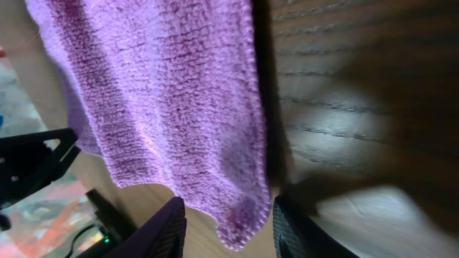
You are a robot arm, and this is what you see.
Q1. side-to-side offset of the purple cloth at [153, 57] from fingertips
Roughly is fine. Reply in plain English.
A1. Looks like 3 centimeters left.

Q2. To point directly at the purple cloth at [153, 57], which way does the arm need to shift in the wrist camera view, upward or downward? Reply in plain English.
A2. Up.

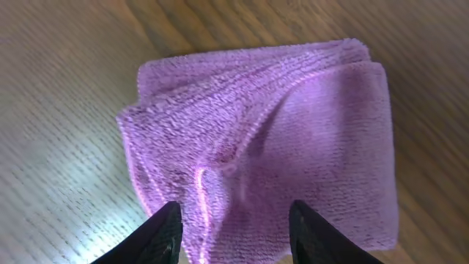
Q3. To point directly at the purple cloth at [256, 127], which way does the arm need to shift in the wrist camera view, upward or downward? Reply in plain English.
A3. Up.

